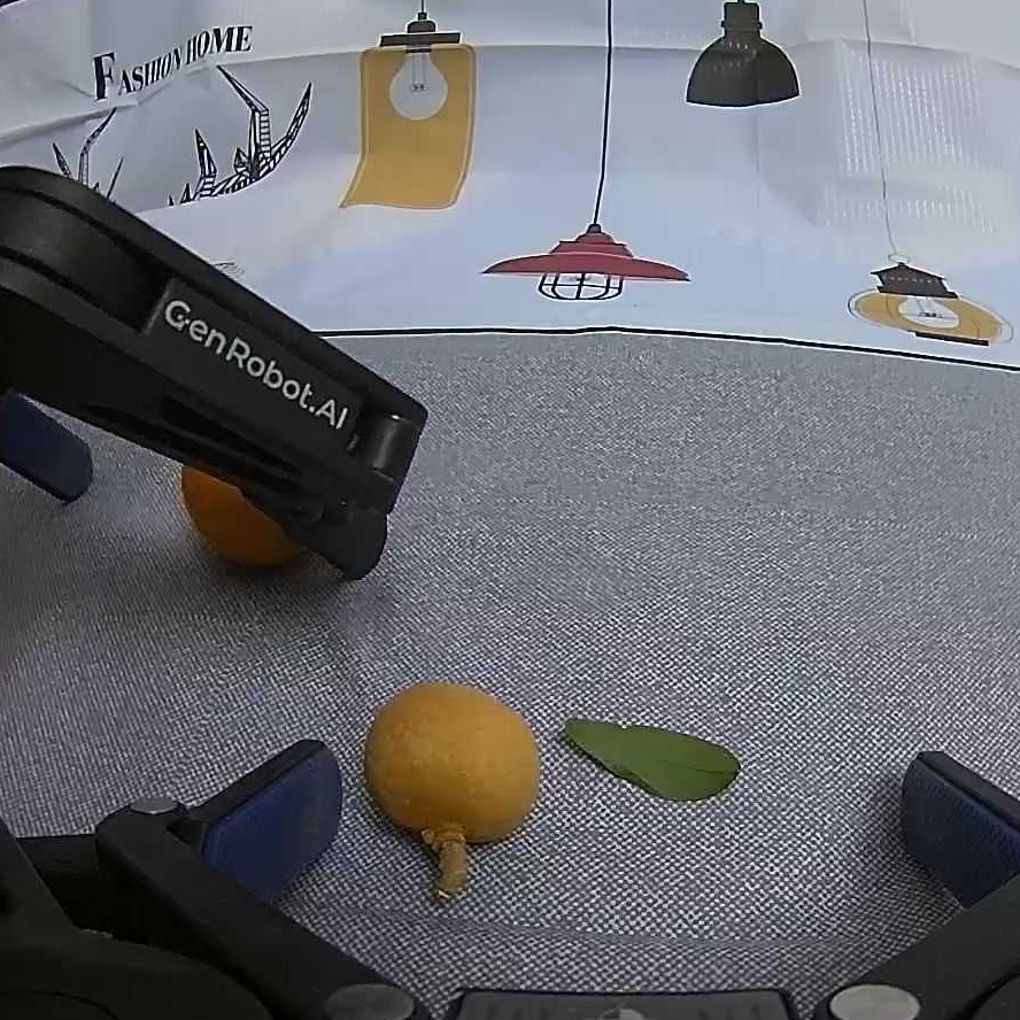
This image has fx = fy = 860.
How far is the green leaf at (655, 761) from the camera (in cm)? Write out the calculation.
Physical size ≈ 3.1 cm
Endpoints: (565, 741), (734, 780)
Size in the image = √((734 - 565)² + (780 - 741)²) = 173 px
Depth = focal length × physical size / size in the image = 860 × 3.1 / 173 = 15.4 cm
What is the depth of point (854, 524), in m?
0.209
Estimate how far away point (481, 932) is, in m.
0.124
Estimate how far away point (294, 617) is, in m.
0.179
